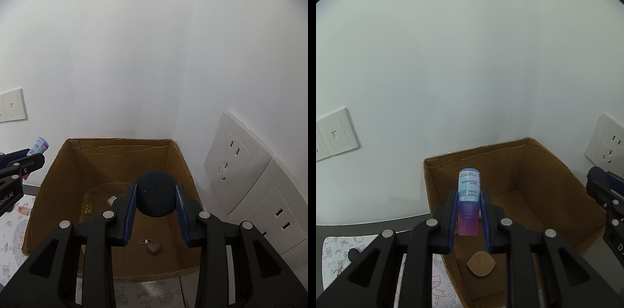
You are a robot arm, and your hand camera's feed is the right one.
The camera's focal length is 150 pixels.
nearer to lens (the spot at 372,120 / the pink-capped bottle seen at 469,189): The pink-capped bottle seen at 469,189.
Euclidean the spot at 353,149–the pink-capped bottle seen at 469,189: 26cm.
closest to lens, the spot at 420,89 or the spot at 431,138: The spot at 420,89.
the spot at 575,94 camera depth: 19cm.
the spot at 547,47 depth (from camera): 20cm.
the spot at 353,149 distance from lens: 23cm.
